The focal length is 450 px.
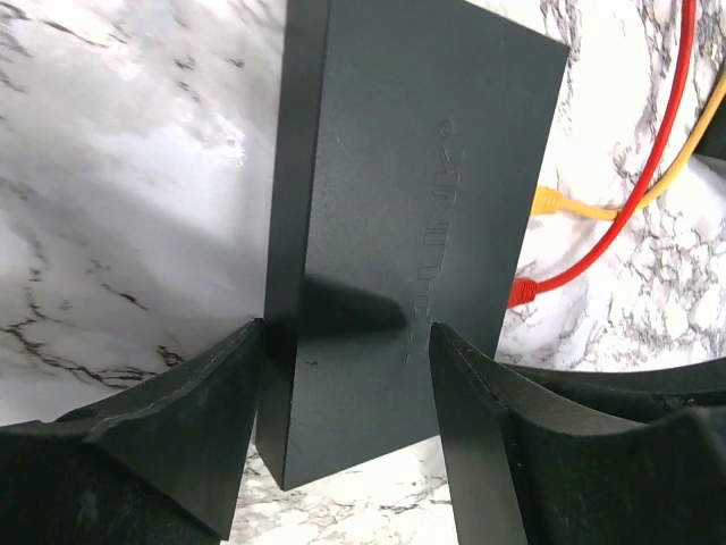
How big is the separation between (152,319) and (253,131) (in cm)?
6.3

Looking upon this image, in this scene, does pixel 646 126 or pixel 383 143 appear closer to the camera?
pixel 383 143

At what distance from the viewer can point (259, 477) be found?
17.4cm

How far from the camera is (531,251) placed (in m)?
0.23

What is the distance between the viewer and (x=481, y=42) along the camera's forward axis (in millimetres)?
131

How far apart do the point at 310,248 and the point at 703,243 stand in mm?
388

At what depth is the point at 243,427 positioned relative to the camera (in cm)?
11.8

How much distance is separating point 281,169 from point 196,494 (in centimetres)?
8.6

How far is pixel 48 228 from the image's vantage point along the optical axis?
0.11 metres

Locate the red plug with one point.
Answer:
(522,291)

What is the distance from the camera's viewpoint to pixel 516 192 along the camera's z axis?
0.539 ft

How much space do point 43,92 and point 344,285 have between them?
8.6 centimetres

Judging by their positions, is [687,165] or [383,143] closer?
[383,143]

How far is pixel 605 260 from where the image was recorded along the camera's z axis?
10.95 inches

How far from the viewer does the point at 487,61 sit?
13.4 cm

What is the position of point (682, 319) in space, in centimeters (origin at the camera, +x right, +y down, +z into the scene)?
(28.8, 3.8, 40.1)

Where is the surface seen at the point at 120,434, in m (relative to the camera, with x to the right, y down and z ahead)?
(-0.034, 0.022, 0.061)

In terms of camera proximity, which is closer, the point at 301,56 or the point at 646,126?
the point at 301,56
